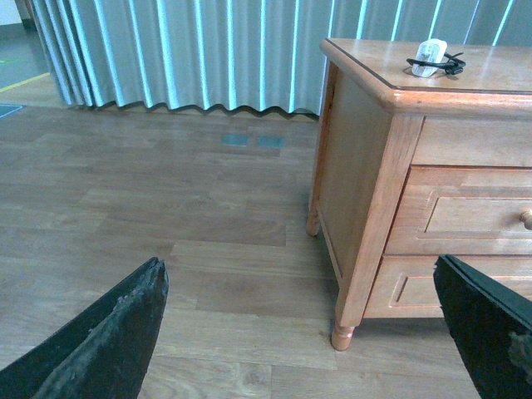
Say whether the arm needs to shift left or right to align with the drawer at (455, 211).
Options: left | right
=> right
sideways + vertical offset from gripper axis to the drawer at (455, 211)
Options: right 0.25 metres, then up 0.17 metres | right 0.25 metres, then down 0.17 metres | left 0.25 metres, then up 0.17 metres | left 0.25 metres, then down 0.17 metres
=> right 0.25 metres, then down 0.17 metres
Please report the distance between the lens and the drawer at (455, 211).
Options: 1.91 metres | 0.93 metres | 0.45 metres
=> 0.45 metres
